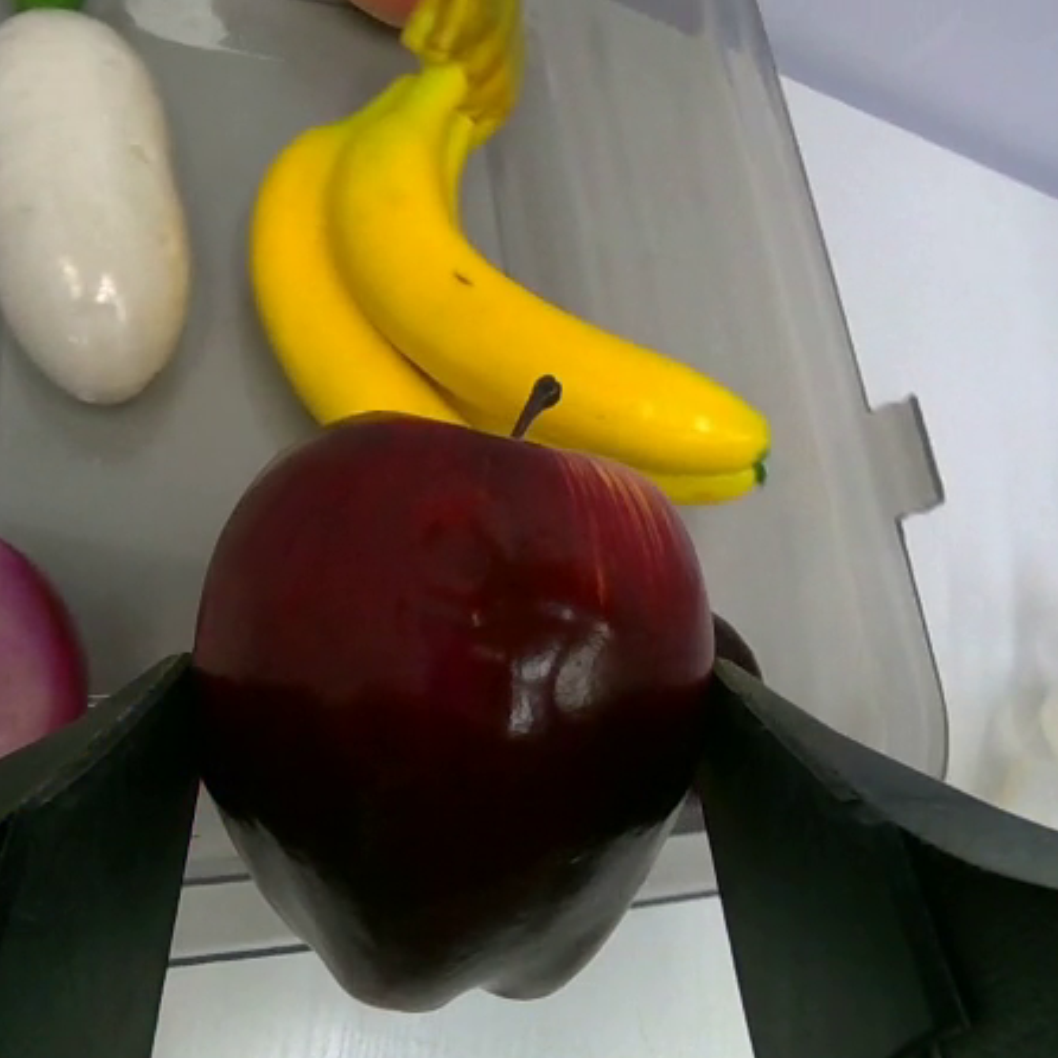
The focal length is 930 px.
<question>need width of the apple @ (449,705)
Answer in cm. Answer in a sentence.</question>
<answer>The apple @ (449,705) measures 7 cm across.</answer>
